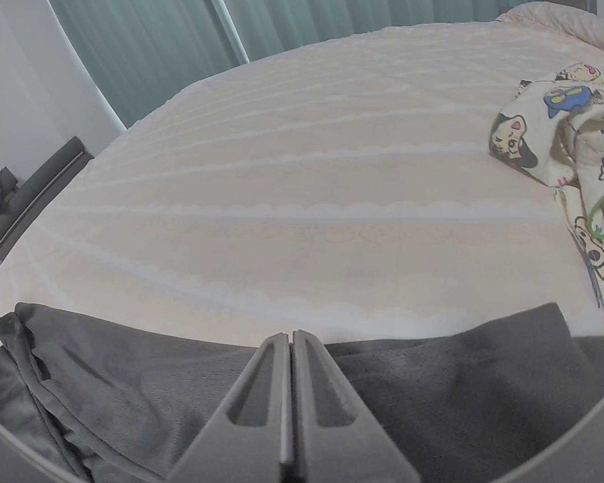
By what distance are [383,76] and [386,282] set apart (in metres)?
0.360

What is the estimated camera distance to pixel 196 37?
1056mm

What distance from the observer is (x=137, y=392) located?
110 mm

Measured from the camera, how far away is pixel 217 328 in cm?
14.2

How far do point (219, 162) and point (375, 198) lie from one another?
0.686 ft

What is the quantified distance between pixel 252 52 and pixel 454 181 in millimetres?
1470

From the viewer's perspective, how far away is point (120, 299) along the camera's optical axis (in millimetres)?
181

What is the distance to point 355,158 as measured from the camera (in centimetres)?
20.6

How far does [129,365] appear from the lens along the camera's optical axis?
4.73 inches

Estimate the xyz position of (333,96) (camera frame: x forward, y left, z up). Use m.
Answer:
(0.315, -0.051, 0.218)

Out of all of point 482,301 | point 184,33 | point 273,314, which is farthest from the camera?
point 184,33

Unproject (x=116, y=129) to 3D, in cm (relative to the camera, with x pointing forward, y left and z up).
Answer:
(173.2, 182.1, 106.4)

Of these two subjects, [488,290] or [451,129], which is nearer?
[488,290]

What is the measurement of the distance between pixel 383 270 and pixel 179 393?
0.133 metres

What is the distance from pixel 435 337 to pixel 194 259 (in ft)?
0.582

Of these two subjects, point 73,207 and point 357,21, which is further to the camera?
point 357,21

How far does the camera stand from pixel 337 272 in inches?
5.67

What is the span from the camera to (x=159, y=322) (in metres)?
0.155

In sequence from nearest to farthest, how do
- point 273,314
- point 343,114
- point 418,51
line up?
1. point 273,314
2. point 343,114
3. point 418,51

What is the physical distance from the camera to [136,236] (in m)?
0.236

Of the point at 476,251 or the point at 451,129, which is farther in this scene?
the point at 451,129

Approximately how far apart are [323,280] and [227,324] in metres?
0.067

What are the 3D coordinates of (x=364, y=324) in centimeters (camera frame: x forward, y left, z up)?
(12.0, -3.3, -4.4)
